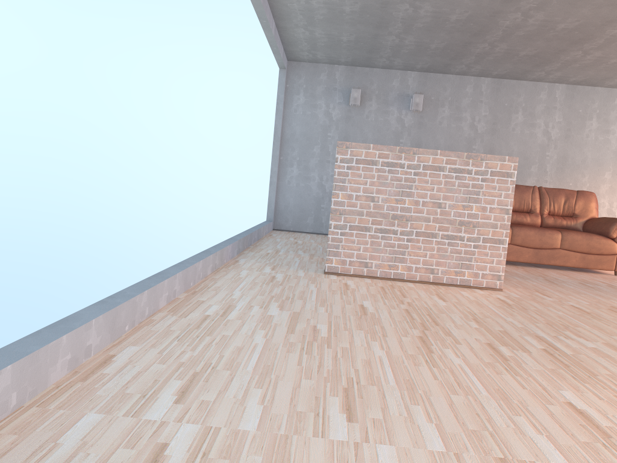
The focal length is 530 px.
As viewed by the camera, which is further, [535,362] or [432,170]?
[432,170]

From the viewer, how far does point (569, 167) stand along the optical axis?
7697mm

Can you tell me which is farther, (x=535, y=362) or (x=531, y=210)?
(x=531, y=210)

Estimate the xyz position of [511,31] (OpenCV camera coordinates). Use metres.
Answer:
(2.11, -2.07, 5.53)

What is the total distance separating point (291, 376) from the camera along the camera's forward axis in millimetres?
1906

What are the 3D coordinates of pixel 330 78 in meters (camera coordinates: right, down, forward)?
(0.32, -2.22, 7.74)

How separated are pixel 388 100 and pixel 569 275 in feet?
11.5

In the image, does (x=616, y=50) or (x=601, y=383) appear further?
(x=616, y=50)

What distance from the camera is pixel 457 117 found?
303 inches

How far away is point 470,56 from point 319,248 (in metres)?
3.06

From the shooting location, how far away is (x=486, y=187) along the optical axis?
4.17 metres

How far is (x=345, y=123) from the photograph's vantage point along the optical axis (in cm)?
778

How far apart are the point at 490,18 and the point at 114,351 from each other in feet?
15.7

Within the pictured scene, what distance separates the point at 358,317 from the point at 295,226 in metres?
5.07

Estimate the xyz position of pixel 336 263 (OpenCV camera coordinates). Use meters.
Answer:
(0.22, 0.25, 4.26)

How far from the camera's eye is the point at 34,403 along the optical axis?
150 centimetres

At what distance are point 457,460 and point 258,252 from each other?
3.92 m

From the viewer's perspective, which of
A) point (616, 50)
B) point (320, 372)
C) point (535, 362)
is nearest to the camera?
point (320, 372)

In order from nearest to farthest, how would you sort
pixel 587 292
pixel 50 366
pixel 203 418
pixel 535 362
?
pixel 203 418
pixel 50 366
pixel 535 362
pixel 587 292

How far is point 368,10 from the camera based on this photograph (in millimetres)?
5297

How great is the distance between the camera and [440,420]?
164 centimetres

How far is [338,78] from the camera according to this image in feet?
25.4

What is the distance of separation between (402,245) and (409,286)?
0.35 meters
